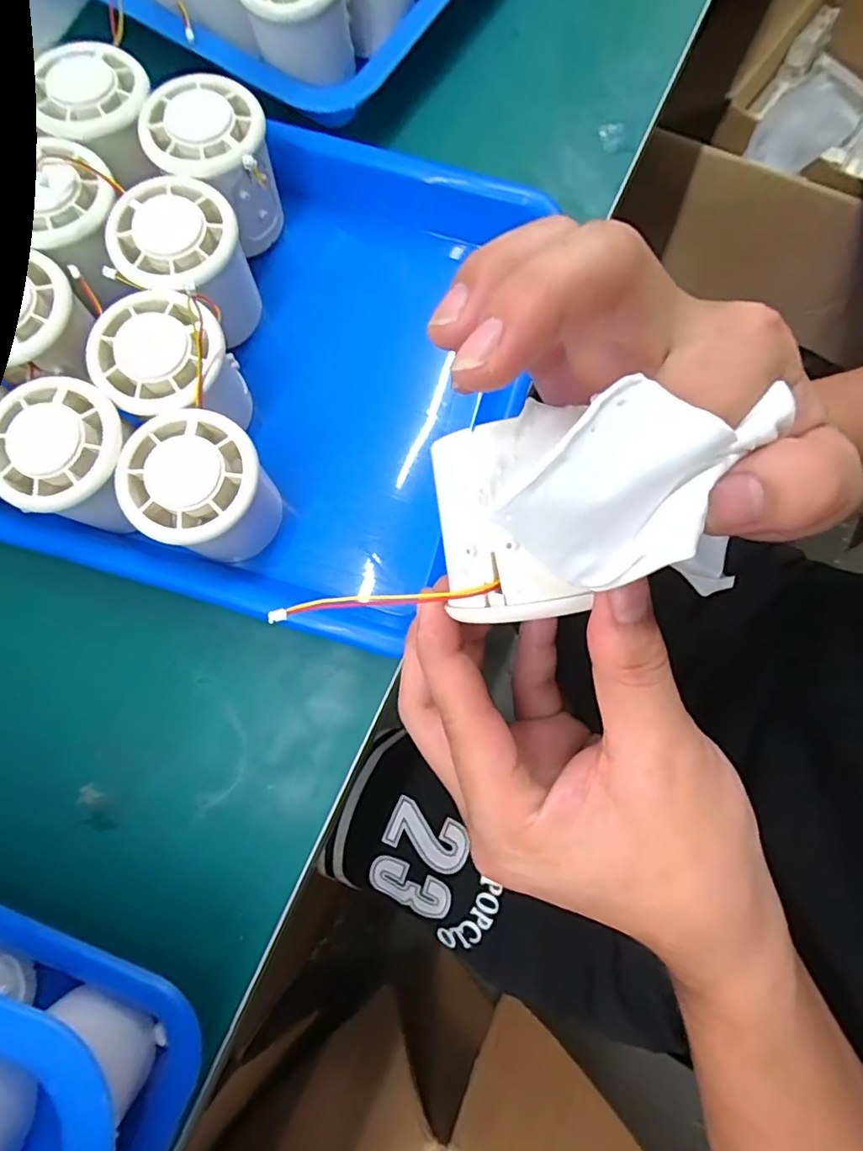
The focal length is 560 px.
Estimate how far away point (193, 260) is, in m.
0.25
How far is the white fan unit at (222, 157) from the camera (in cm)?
28.7
